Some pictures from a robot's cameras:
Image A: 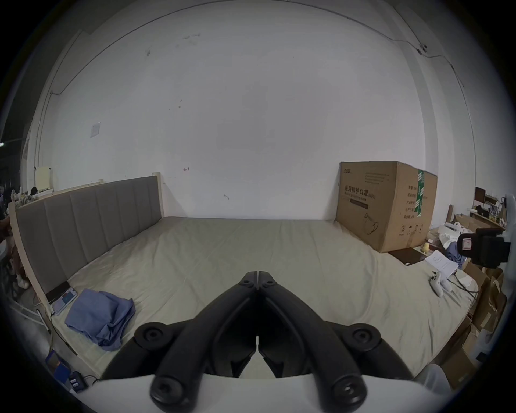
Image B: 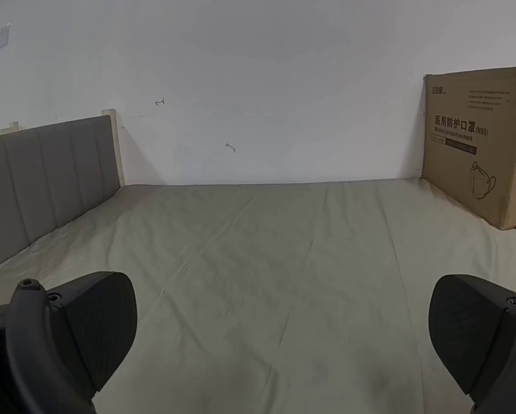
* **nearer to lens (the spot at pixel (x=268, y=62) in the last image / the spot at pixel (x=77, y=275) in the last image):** The spot at pixel (x=77, y=275) in the last image
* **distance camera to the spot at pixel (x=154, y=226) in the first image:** 930mm
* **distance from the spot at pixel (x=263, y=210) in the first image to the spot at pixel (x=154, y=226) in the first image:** 825mm
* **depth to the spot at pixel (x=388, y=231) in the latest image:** 706mm
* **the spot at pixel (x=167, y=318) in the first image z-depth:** 288mm
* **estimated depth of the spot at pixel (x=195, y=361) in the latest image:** 380mm
